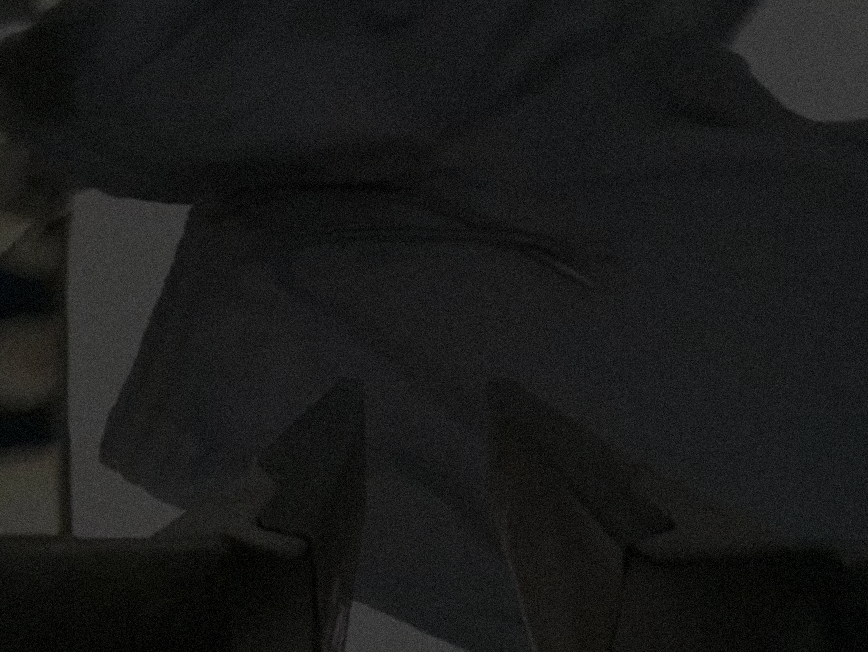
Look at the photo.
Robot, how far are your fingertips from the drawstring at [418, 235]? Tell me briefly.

The gap from the gripper tips to the drawstring at [418, 235] is around 24.4 cm.

